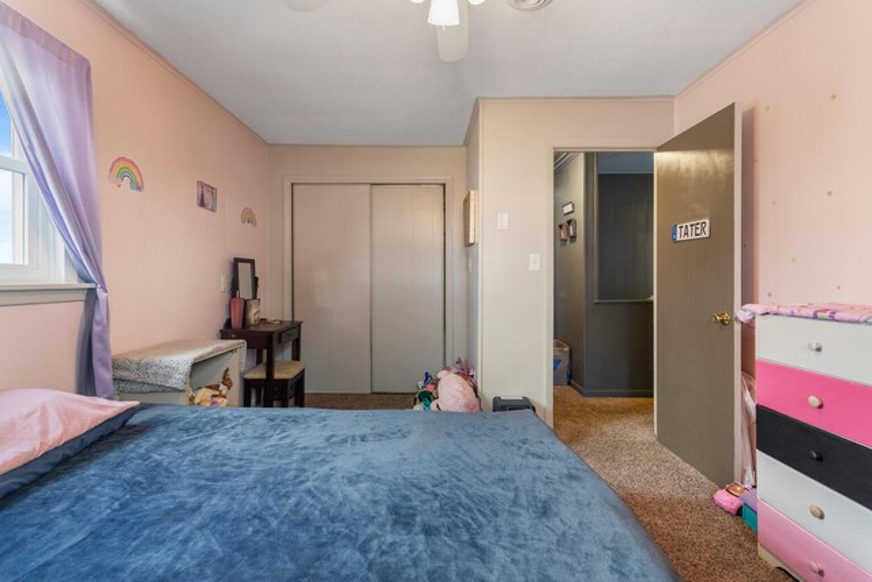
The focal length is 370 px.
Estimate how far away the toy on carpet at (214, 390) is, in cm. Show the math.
Opposite edges: (190, 403), (230, 373)
Physical span ~ 27.3 cm
Span in pixels = sqrt((230 - 190)**2 + (403 - 373)**2) = 50 px
Distance from the camera = focal length * physical span / span in pixels = 370 * 27.3 / 50 = 202.0 cm
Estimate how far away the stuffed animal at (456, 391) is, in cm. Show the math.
Opposite edges: (433, 405), (480, 405)
Physical span ~ 30.8 cm
Span in pixels = 480 - 433 = 47 px
Distance from the camera = focal length * physical span / span in pixels = 370 * 30.8 / 47 = 242.5 cm
